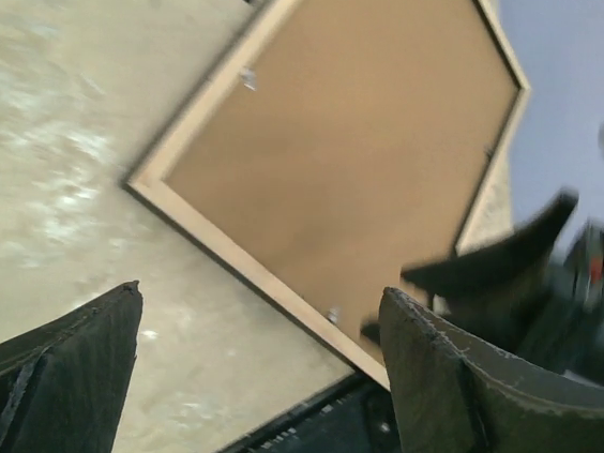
Operator: I want to know how far the surface at <392, 167> is from the surface at <36, 94>. Measure in inches. Just the number.
Robot: 13
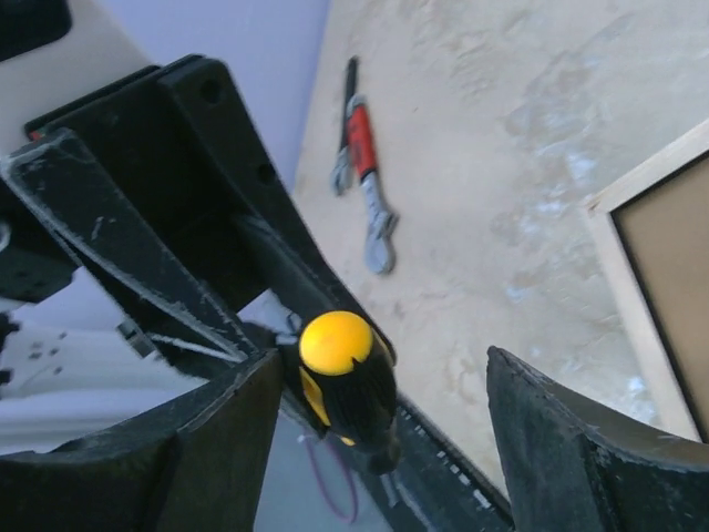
Operator: I want to know how far the surface at <277, 283> is from the surface at <4, 450>. Measure in inches. Just the number.
Robot: 30
